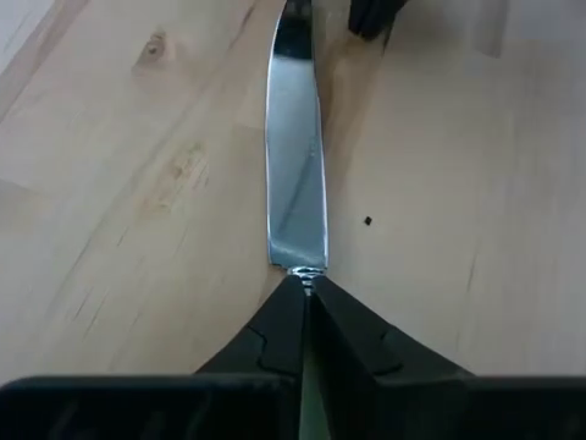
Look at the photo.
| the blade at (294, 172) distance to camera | 12.8cm. |
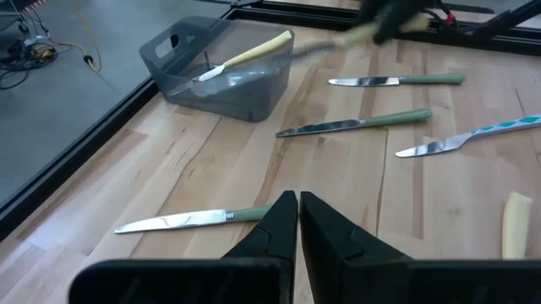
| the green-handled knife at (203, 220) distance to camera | 28.5cm. |
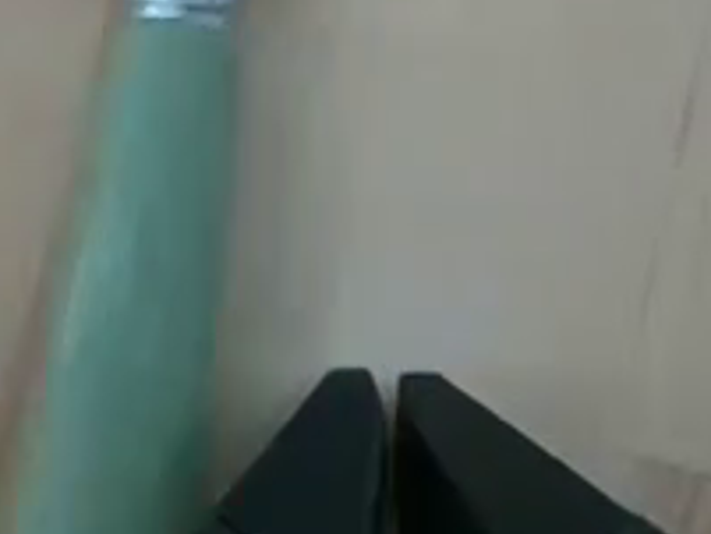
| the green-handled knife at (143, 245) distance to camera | 10.8cm. |
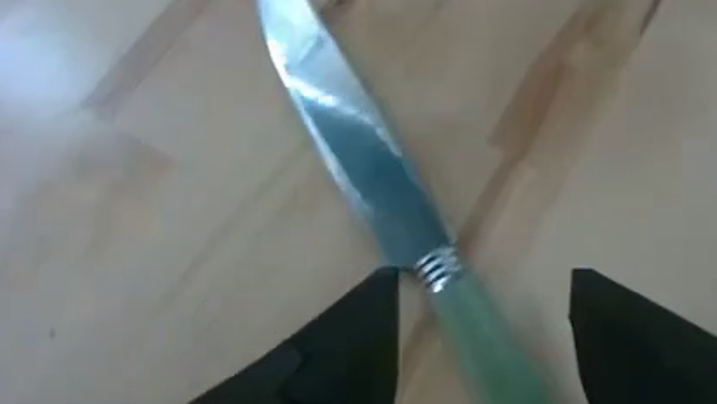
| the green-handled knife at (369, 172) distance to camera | 14.9cm. |
